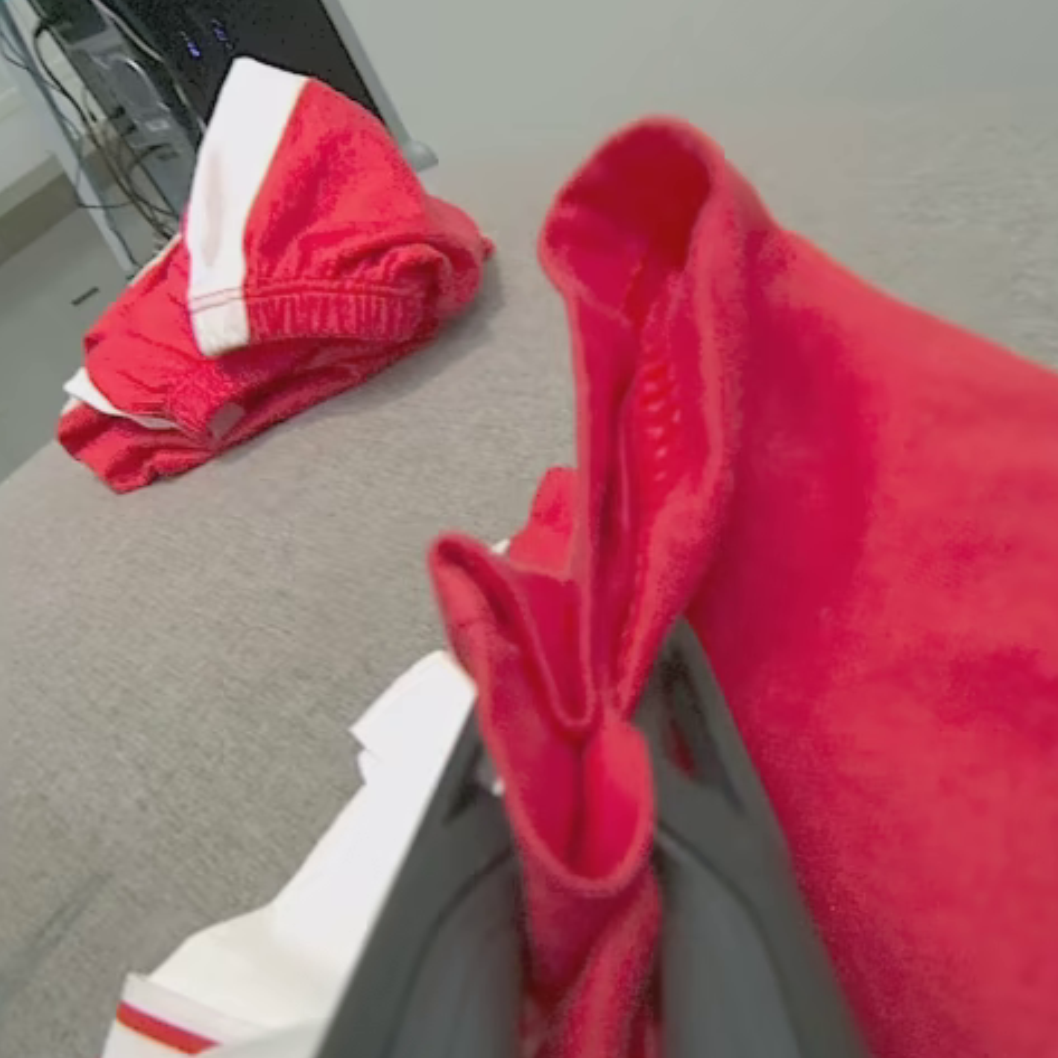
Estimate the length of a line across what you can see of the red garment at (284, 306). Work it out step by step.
True size ~ 13.4 cm
Edges: (200, 461), (382, 127)
Size in the image = sqrt((382 - 200)**2 + (461 - 127)**2) = 380 px
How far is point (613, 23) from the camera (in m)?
0.783
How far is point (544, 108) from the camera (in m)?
0.878
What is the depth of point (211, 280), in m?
0.361
